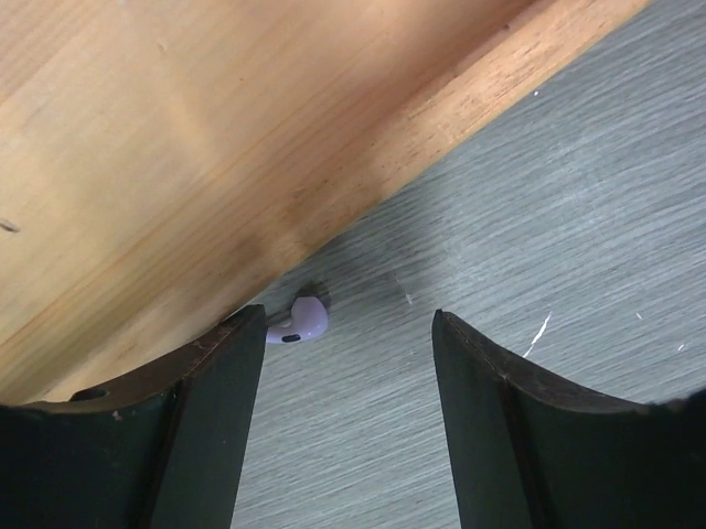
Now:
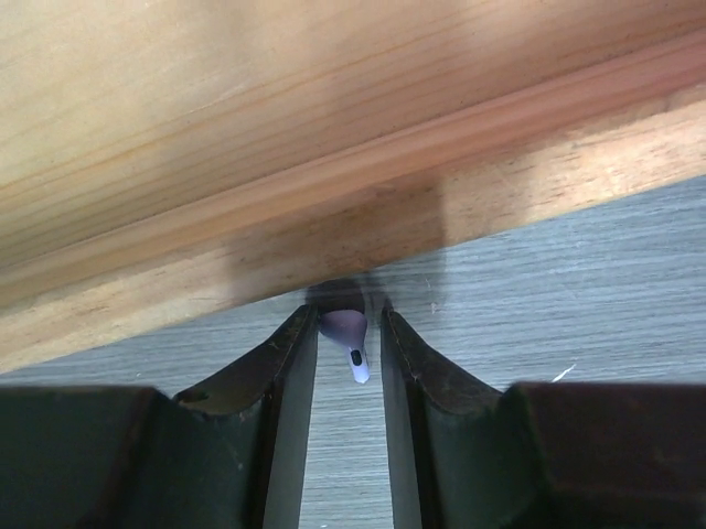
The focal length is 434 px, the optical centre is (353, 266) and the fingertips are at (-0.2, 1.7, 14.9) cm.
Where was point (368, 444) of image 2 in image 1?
[404, 447]
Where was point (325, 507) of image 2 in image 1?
[391, 527]
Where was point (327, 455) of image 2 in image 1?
[371, 470]
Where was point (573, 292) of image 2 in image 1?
[517, 247]
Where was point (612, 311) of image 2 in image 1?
[559, 252]
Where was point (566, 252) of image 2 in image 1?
[496, 216]
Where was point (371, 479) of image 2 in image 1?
[421, 484]
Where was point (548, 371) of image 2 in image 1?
[531, 325]
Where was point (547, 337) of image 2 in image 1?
[515, 294]
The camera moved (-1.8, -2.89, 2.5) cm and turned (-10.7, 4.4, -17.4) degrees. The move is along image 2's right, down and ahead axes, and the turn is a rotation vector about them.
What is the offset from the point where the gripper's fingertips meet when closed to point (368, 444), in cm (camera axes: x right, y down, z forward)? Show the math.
Match in image 1: (404, 447)
Lens distortion: small
With the camera's turn undone = (404, 447) rotated by (10.7, -4.4, 17.4) degrees = (328, 360)
Disparity in y = 360 - 444 = -84 px
Pixels from centre = 360 - 266 = 94 px
Depth = (focal length * move down - pixels from centre * move ahead) / disparity = (434 * (-2.89) - 94 * 2.5) / (-84) = (-1254.26 - 235) / (-84) = -1489.26 / (-84) = 17.7 cm
Right of the camera = (x - centre x) * depth / focal length = (368 - 353) * 17.7 / 434 = 0.6 cm
Down from the camera = (y - centre y) * depth / focal length = (444 - 266) * 17.7 / 434 = 7.3 cm
From the fingertips = (right, down, depth) - fingertips = (0.6, 7.3, 17.7) - (-0.2, 1.7, 14.9) = (0.8, 5.6, 2.8) cm
Would the fingertips close on that exact spot? no
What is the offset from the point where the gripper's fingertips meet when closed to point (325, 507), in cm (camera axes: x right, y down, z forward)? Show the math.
Match in image 1: (391, 527)
Lens distortion: small
With the camera's turn undone = (391, 527) rotated by (10.7, -4.4, 17.4) degrees = (295, 423)
Disparity in y = 423 - 507 = -84 px
Pixels from centre = 423 - 266 = 157 px
Depth = (focal length * move down - pixels from centre * move ahead) / disparity = (434 * (-2.89) - 157 * 2.5) / (-84) = (-1254.26 - 392.5) / (-84) = -1646.76 / (-84) = 19.6 cm
Right of the camera: about -1.2 cm
Down from the camera: about 11.1 cm
From the fingertips = (right, down, depth) - fingertips = (-1.2, 11.1, 19.6) - (-0.2, 1.7, 14.9) = (-1.0, 9.4, 4.7) cm
Would the fingertips close on that exact spot? no
